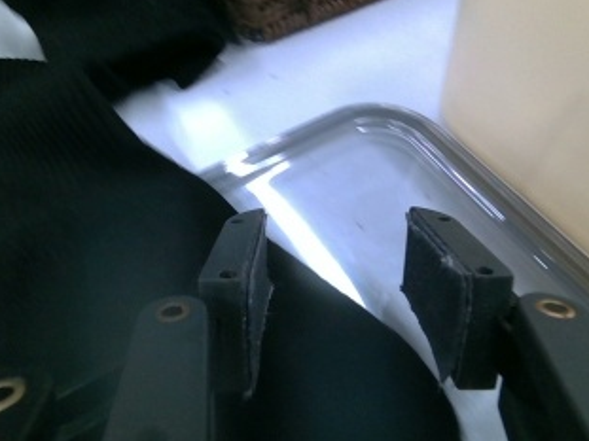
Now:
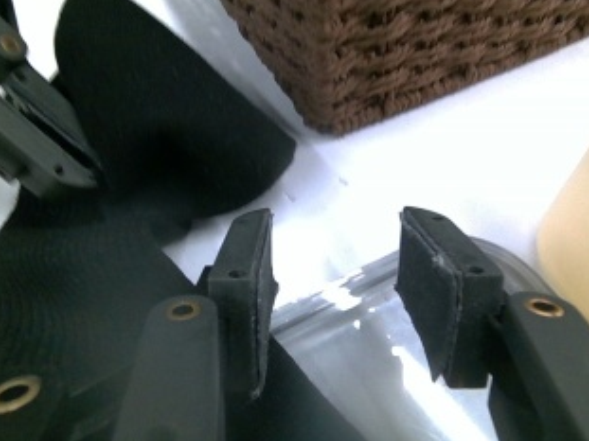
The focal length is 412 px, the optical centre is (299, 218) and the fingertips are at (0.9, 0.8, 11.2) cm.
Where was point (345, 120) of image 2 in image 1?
[273, 23]
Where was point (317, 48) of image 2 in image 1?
out of view
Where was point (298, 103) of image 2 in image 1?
[230, 12]
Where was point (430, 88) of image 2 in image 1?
out of view
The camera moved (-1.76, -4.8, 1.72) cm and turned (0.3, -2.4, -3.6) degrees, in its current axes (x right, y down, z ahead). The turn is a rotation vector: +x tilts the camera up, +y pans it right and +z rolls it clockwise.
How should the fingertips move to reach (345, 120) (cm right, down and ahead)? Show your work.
Match in image 1: (273, 23)
Lens distortion: small
With the camera's turn undone = (273, 23) rotated by (-0.3, 2.4, 3.6) degrees = (302, 25)
Shift in y = 25 − 120 = -95 px
Pixels from centre = 25 − 218 = -193 px
Depth = (focal length × move down − pixels from centre × move ahead) / shift = (412 × (-4.8) − (-193) × 1.72) / (-95) = (-1977.6 − (-331.96)) / (-95) = -1645.64 / (-95) = 17.3 cm
Right of the camera = (x − centre x) × depth / focal length = (345 − 299) × 17.3 / 412 = 1.9 cm
Down from the camera = (y − centre y) × depth / focal length = (120 − 218) × 17.3 / 412 = -4.1 cm
Offset = (right, down, depth) − fingertips = (1.9, -4.1, 17.3) − (0.9, 0.8, 11.2) = (1.0, -4.9, 6.1) cm
Between the fingers? no
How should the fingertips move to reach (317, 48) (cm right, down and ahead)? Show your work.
Match in image 1: out of view, so can't triangulate
Estimated depth ≈ 14.6 cm
Right of the camera = (x − centre x) × depth / focal length = (317 − 299) × 14.6 / 412 = 0.6 cm
Down from the camera = (y − centre y) × depth / focal length = (48 − 218) × 14.6 / 412 = -6.0 cm
Offset = (right, down, depth) − fingertips = (0.6, -6.0, 14.6) − (0.9, 0.8, 11.2) = (-0.3, -6.8, 3.4) cm
Between the fingers? no
